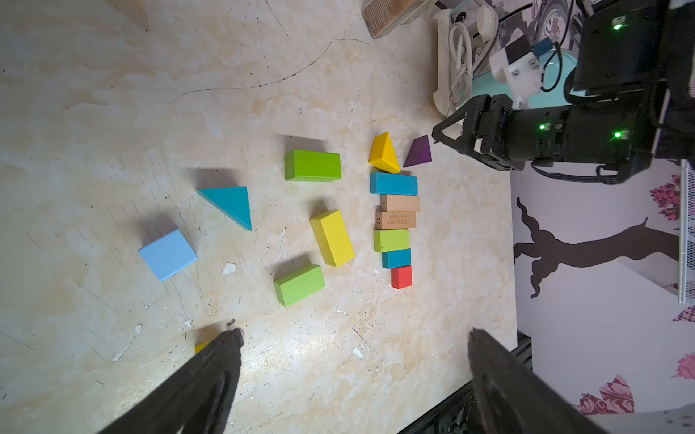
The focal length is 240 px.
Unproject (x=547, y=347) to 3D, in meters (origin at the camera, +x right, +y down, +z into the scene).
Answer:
(0.519, 0.343, 0.634)

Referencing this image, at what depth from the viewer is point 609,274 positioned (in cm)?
54.5

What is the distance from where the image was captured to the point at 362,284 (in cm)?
34.6

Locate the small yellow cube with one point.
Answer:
[200, 346]

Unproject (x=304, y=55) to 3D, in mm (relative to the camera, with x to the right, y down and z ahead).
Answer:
(-57, -182, 309)

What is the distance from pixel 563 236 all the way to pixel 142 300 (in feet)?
2.706

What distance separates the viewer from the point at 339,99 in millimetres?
337

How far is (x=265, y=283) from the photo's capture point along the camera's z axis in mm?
268

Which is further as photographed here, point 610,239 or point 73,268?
point 610,239

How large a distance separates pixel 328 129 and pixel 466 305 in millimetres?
425

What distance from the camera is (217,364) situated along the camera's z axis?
3.28 inches

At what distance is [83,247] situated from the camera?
19.0 cm

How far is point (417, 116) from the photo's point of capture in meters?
0.433

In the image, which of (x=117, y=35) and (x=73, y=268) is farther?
(x=117, y=35)

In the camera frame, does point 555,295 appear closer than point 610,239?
No

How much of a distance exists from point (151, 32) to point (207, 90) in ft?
0.194

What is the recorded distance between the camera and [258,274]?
0.264m

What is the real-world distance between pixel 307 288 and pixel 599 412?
2.524ft
